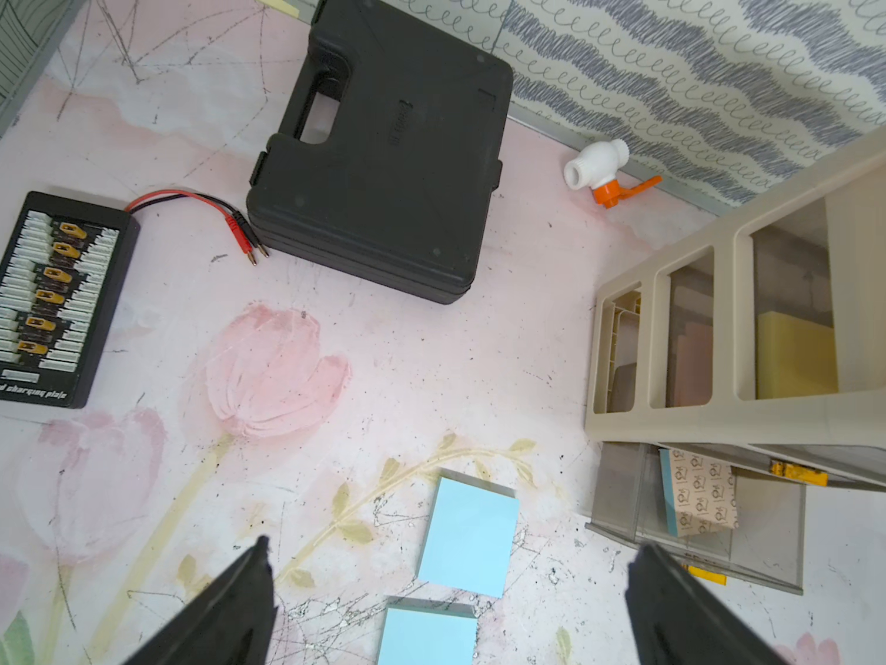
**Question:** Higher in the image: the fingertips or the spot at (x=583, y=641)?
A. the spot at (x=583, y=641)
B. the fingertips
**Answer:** B.

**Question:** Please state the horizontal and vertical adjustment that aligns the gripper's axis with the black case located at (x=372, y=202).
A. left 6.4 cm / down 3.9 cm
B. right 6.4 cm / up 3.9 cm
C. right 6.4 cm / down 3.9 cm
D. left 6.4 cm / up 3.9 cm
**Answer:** D.

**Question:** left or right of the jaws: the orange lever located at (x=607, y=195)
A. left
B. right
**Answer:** B.

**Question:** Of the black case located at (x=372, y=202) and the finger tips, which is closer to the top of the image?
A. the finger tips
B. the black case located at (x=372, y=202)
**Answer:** B.

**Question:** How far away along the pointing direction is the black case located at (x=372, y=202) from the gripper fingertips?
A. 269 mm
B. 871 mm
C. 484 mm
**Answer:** A.

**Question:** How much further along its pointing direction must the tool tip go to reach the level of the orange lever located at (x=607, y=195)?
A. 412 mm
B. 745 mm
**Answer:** A.

